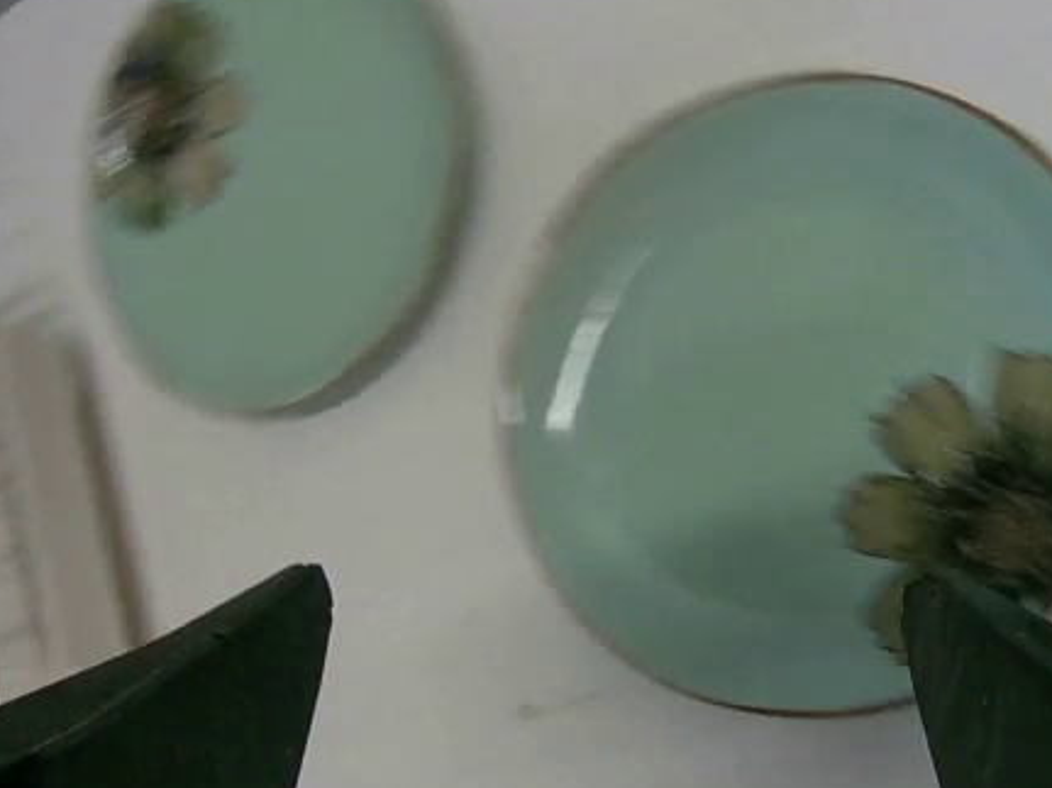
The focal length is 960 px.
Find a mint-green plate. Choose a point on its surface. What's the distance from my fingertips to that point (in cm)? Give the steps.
Where the fingertips would meet: at (615, 583), depth ≈ 14.9 cm
Mint-green plate: at (806, 247), depth ≈ 30.9 cm
Forward = object depth - fingertip depth = 30.9 - 14.9 = 16.0 cm
Right of the fingertips ≈ 5.9 cm
Down from the fingertips ≈ -8.5 cm
Total distance = √(forward² + right² + down²) = √(16.0² + 5.9² + (-8.5)²) = 19.1 cm
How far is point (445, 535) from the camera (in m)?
0.368
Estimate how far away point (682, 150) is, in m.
0.326
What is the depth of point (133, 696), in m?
0.091
